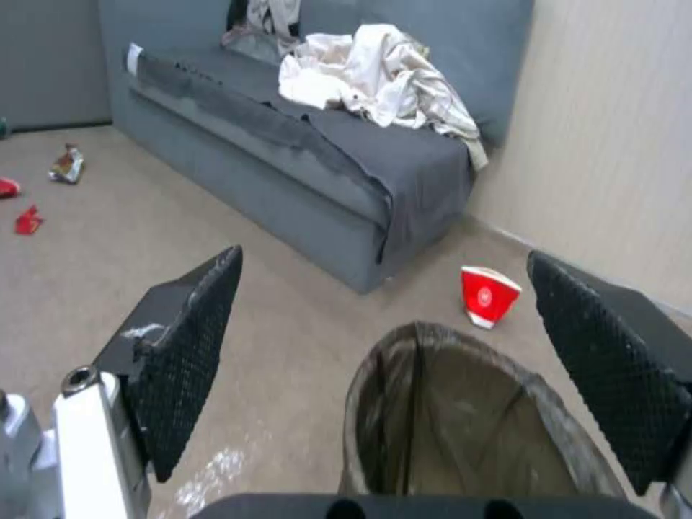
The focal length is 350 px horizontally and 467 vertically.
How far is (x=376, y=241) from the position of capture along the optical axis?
85.4cm

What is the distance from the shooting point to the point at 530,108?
1.264m

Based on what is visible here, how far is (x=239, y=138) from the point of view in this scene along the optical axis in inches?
41.34

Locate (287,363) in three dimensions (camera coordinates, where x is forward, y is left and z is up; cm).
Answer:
(72.4, 11.7, -15.1)

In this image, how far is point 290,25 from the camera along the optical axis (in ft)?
5.039

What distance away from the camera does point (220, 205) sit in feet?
3.904

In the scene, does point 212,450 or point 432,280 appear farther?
point 432,280

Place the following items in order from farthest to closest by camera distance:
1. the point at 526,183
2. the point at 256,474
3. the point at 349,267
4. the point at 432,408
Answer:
the point at 526,183 → the point at 349,267 → the point at 256,474 → the point at 432,408

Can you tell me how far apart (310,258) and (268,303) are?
205 millimetres

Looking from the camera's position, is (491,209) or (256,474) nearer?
(256,474)

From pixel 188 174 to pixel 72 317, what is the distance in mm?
674

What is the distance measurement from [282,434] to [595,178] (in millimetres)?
1222

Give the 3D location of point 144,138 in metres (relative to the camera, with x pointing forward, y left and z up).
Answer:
(1.434, 0.819, 0.389)

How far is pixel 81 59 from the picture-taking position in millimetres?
1429

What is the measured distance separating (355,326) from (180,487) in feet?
1.473

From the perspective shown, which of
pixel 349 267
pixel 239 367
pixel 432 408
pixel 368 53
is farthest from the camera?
pixel 368 53

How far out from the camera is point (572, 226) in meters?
1.279

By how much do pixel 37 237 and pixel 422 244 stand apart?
1045 millimetres

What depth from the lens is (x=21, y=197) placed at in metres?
1.023

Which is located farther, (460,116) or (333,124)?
(460,116)

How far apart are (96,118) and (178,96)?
2.123 feet

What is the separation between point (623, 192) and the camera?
1173 millimetres

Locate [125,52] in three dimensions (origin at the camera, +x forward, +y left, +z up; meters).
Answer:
(1.332, 0.835, 0.607)
